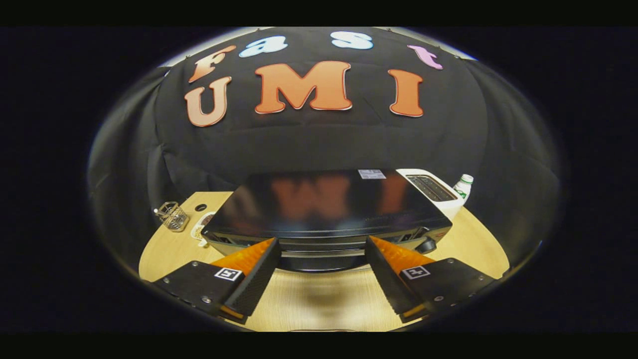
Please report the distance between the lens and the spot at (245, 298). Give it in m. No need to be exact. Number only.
0.06

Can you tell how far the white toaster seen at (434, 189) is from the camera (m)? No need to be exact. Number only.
0.36

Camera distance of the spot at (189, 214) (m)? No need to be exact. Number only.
0.50

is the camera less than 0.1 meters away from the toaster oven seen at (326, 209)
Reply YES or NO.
NO

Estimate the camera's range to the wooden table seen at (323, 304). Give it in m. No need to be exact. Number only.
0.23

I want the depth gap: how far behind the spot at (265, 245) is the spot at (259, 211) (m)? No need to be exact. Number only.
0.10

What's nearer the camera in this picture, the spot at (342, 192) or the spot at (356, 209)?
spot at (356, 209)

